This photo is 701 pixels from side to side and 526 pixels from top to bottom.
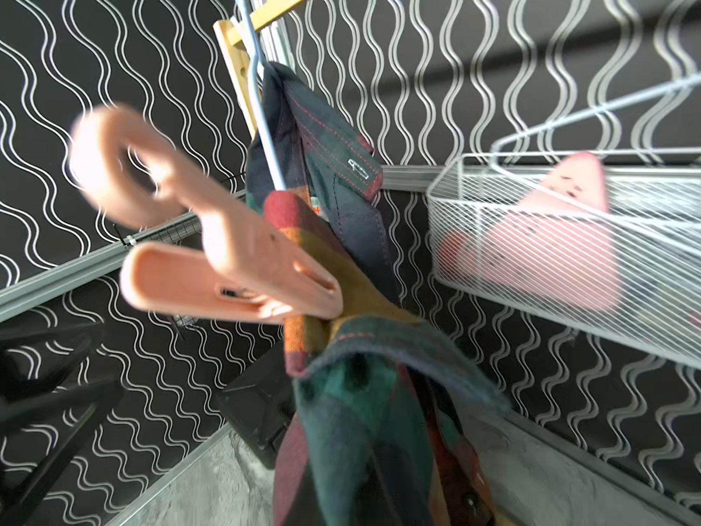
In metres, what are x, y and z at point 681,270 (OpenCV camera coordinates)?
(0.247, 0.005, 0.224)

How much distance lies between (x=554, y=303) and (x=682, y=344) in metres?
0.085

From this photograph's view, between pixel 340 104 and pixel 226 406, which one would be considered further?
pixel 226 406

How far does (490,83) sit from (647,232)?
23.3 centimetres

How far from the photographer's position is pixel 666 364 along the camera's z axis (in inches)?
14.44

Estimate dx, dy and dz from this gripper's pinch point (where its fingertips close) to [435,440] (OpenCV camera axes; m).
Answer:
(0.029, 0.004, 0.001)

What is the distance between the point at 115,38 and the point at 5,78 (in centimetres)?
13.6

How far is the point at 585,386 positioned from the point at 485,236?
0.312 m

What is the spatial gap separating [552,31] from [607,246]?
21.9 centimetres

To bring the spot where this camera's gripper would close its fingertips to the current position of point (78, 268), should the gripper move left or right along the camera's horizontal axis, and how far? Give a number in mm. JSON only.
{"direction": "left", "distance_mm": 392}

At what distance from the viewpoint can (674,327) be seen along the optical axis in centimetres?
24.1

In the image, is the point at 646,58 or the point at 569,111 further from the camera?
the point at 569,111

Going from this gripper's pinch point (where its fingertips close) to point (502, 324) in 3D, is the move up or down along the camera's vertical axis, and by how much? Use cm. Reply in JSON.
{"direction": "down", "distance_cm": 4.5}

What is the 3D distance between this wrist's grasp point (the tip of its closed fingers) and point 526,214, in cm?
26.3

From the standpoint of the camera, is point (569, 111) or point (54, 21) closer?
point (569, 111)

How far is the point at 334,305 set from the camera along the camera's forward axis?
0.089m

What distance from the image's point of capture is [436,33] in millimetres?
375

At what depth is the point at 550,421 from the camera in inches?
19.76

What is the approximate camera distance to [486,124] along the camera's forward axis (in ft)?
1.254

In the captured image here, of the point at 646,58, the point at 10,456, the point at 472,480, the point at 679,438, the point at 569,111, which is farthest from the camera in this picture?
the point at 10,456

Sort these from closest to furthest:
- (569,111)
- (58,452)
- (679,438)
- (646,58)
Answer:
(58,452), (646,58), (569,111), (679,438)

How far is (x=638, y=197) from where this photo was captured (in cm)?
27.2

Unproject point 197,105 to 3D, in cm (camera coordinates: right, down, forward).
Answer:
(-26.1, -25.0, 49.3)

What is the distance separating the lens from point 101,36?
39.2 centimetres

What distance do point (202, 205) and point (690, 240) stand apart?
0.314 metres

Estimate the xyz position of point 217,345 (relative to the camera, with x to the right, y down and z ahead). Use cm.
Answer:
(-27.9, 16.0, 61.3)

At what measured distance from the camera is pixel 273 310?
8.0 centimetres
